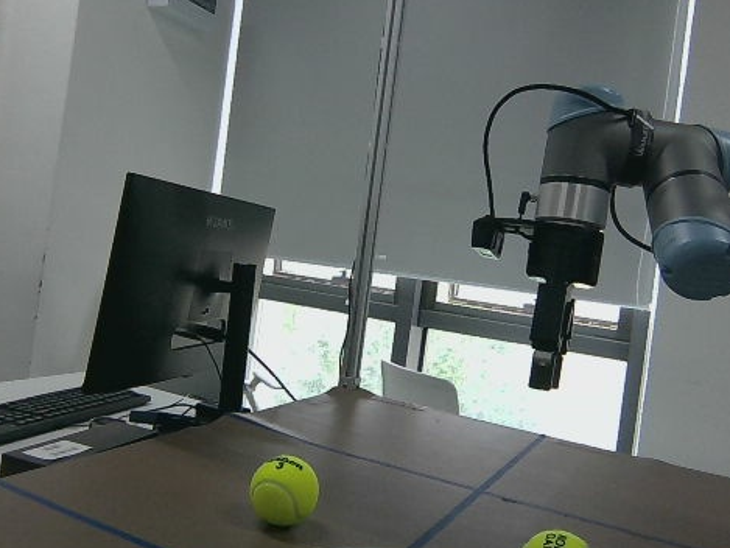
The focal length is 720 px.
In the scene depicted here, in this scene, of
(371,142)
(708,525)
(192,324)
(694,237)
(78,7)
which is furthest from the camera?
(78,7)

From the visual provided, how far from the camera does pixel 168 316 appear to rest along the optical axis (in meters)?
1.143

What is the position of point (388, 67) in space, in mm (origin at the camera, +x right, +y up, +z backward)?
(47, 414, -1437)

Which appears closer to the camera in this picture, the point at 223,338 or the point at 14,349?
the point at 223,338

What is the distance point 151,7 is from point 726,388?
231.1cm

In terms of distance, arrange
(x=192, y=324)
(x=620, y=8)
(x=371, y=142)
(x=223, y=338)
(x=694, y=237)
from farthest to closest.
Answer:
(x=620, y=8), (x=371, y=142), (x=223, y=338), (x=192, y=324), (x=694, y=237)

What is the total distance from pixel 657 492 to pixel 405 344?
6.161 ft

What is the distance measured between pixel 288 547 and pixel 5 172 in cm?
203.9

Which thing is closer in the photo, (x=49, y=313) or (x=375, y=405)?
(x=375, y=405)

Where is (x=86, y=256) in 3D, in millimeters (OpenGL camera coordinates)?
(-927, 60, -2392)

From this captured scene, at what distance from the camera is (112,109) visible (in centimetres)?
242.7

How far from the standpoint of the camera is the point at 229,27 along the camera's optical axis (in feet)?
9.705

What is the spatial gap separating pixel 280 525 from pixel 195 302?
22.57 inches

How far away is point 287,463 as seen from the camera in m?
0.725

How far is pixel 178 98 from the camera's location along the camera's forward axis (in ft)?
8.943

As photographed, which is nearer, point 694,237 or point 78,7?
point 694,237

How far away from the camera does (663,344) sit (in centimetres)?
235.4

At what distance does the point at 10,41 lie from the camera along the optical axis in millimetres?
2308

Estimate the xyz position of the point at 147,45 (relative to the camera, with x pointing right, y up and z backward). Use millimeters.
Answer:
(-778, 814, -2540)

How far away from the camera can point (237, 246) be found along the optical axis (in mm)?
1336

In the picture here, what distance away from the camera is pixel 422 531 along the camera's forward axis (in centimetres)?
76.2

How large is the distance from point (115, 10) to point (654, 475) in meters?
2.155

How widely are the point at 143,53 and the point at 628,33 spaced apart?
1.683 metres
